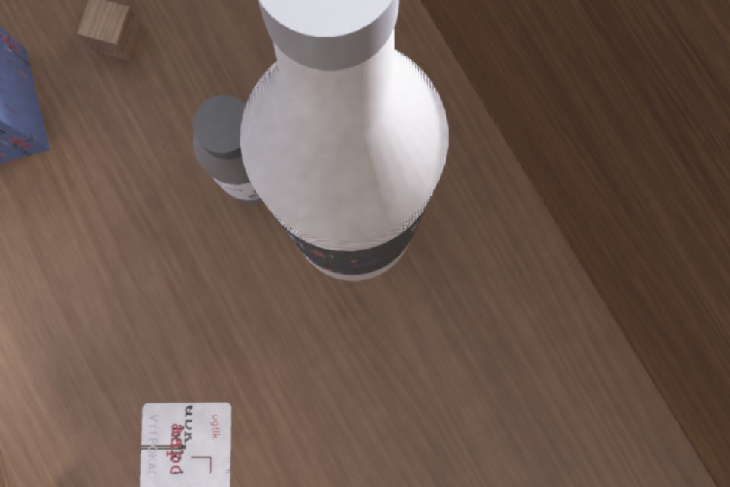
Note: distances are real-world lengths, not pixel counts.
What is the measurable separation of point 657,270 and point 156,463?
0.345 meters

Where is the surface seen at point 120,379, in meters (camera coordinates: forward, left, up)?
(0.419, 0.151, -0.084)

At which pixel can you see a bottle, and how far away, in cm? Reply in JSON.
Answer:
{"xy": [343, 135], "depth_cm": 19.3}

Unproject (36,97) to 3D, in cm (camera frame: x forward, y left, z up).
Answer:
(44.0, 21.3, 9.5)

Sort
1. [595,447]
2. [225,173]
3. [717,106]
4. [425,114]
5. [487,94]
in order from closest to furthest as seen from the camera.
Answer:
[425,114] → [717,106] → [225,173] → [595,447] → [487,94]

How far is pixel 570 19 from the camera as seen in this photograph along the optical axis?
39.1 centimetres

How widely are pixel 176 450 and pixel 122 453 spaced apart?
0.033 m

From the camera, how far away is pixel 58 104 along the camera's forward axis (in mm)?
443

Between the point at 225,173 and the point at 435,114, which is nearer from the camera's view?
the point at 435,114

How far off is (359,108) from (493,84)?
0.406m

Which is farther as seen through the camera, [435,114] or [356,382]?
[356,382]

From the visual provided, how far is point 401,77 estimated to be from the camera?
20.6 centimetres

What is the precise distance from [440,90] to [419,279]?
12.4 centimetres

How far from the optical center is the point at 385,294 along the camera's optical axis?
42.6 centimetres

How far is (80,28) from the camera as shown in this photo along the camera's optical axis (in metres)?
0.423

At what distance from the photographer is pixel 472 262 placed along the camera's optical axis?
42.8cm

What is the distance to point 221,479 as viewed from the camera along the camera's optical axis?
1.345 ft

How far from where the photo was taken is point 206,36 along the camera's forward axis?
44.9cm
